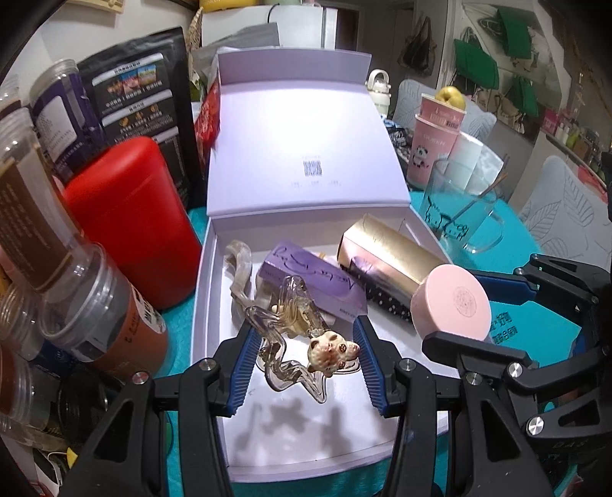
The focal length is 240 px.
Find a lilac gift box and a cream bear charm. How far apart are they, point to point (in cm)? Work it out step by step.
Lilac gift box: pixel (334, 290), depth ≈ 17.9 cm
Cream bear charm: pixel (330, 353), depth ≈ 8.7 cm
Gap in the image plane ≈ 1.8 cm
Depth gap = 17.9 − 8.7 = 9.2 cm
Total distance = √(gap in the image plane² + depth gap²) = √(1.8² + 9.2²) = 9.4 cm
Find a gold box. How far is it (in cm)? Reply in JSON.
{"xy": [375, 252], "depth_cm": 18.9}
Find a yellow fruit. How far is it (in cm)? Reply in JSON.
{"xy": [449, 95], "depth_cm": 25.4}
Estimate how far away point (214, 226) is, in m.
0.222
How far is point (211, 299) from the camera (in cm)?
19.0
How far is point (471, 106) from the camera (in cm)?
43.7
